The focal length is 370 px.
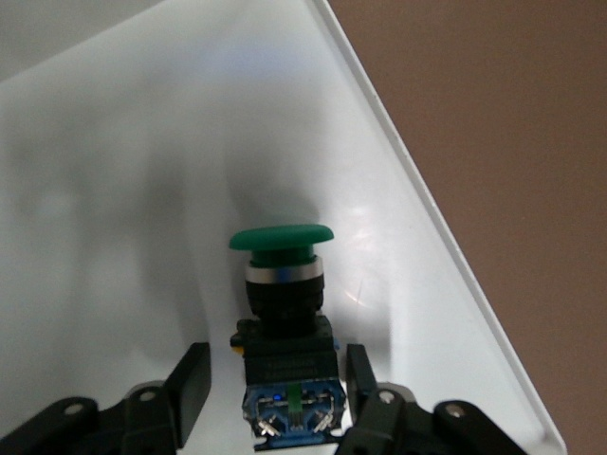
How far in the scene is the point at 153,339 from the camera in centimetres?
16.2

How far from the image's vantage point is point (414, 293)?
0.561ft

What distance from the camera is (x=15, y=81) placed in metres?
0.154

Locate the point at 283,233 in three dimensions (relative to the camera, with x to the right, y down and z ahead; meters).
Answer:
(-0.009, 0.002, 0.139)

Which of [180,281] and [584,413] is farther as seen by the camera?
[584,413]

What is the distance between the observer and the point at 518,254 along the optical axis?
187mm

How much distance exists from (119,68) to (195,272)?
94 millimetres

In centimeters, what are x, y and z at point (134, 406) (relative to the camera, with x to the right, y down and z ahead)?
(-5.2, 5.3, 10.9)

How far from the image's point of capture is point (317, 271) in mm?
142

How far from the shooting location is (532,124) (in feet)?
0.603

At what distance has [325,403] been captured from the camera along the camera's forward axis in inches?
5.35

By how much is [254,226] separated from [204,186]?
0.028 metres

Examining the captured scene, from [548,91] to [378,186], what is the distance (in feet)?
0.340

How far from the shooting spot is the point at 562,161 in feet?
0.611

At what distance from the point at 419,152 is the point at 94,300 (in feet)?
0.540

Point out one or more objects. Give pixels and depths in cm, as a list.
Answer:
- green-capped button (283, 283): 13.7 cm
